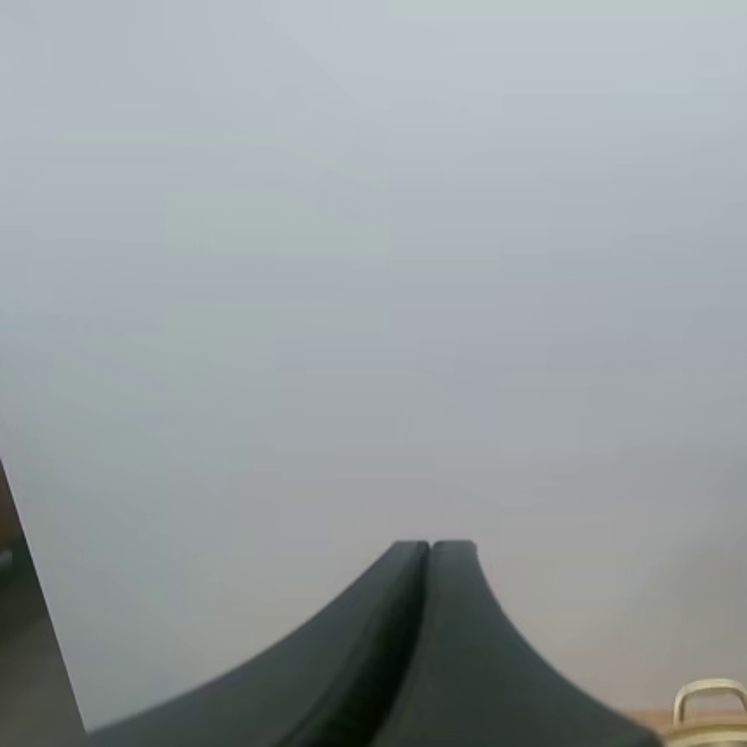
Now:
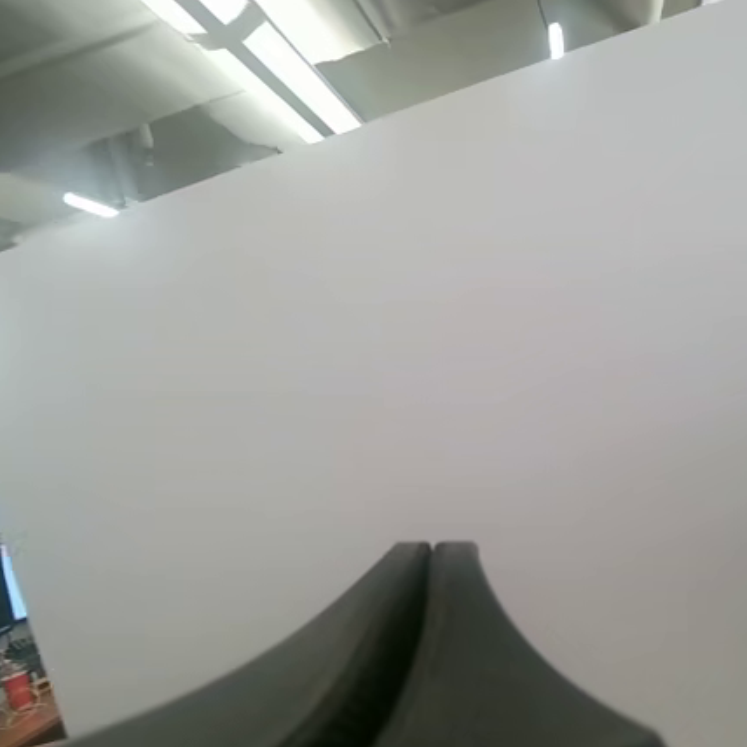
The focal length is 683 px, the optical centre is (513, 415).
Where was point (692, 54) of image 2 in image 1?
out of view
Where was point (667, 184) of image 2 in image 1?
out of view
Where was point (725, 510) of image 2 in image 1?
[697, 121]
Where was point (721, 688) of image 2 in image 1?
[652, 318]
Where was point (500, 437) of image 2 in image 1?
out of view
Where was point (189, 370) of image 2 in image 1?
out of view
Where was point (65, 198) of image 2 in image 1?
out of view
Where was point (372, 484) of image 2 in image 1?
[326, 34]
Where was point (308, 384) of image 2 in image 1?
out of view
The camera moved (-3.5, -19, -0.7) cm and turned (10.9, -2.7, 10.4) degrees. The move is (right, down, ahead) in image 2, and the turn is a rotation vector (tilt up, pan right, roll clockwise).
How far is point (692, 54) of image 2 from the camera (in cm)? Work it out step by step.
In image 1: out of view, so can't triangulate
Depth by eye ≈ 45.5 cm
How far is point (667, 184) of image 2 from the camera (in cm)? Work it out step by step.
In image 1: out of view, so can't triangulate
Depth by eye ≈ 45.8 cm
